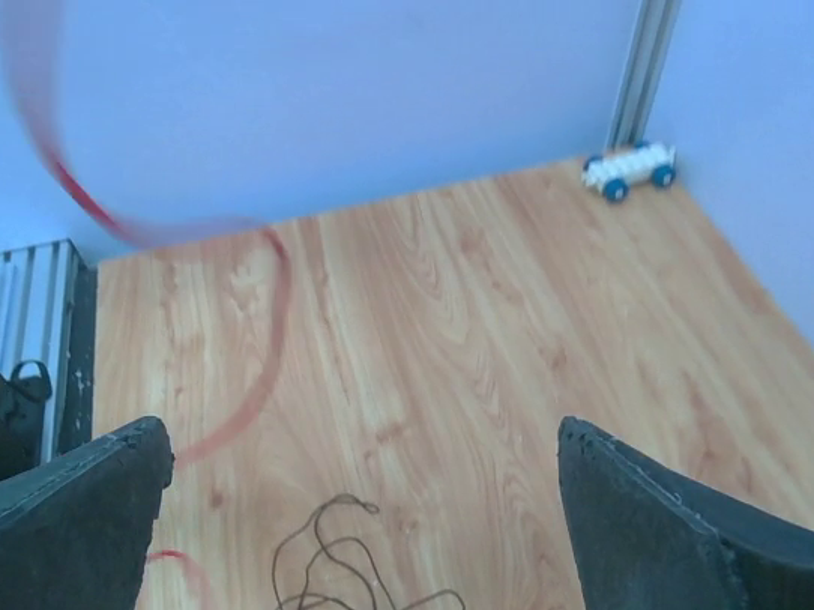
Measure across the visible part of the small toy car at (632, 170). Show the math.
Actual size ~ 10.9 cm
Opposite edges: (586, 184), (674, 159)
Size in the image = sqrt((674 - 586)**2 + (184 - 159)**2) = 91 px
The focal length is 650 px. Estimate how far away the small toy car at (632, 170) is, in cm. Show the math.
Distance = focal length * actual size / size in the image = 650 * 10.9 / 91 = 77.9 cm
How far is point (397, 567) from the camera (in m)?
0.53
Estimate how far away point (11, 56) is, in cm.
61.3
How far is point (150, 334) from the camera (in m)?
0.70
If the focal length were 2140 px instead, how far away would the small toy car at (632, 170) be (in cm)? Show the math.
Distance = focal length * actual size / size in the image = 2140 * 10.9 / 91 = 256.3 cm
